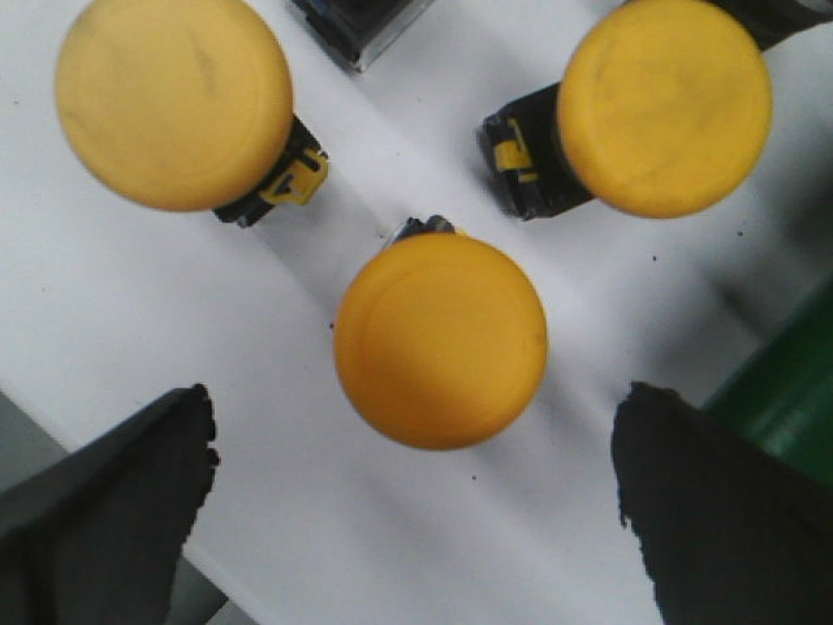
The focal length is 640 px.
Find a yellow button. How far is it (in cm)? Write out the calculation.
Pixel: (175, 90)
Edges: (57, 105), (292, 105)
Size in the image = 292 - 57 = 235 px
True size ≈ 3.7 cm
Distance from the camera = focal length · true size / size in the image = 640 · 3.7 / 235 = 10.1 cm
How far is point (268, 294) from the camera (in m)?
0.182
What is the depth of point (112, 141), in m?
0.104
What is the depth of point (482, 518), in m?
0.193
